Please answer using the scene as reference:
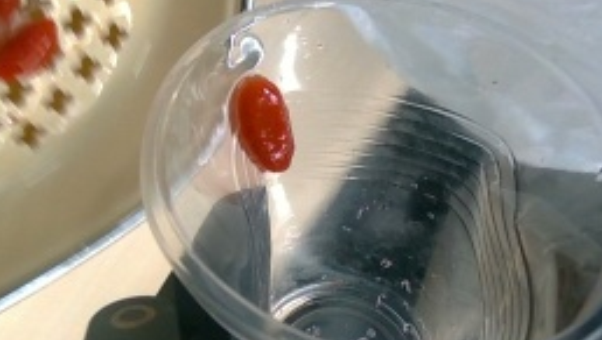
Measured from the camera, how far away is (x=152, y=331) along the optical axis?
6.9cm

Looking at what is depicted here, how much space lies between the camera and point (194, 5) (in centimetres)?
15.8

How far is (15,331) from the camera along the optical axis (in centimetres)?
31.0

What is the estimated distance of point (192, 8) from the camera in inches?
6.24

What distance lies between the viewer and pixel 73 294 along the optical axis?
33.3 cm

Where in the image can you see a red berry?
(262, 124)

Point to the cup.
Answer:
(491,264)
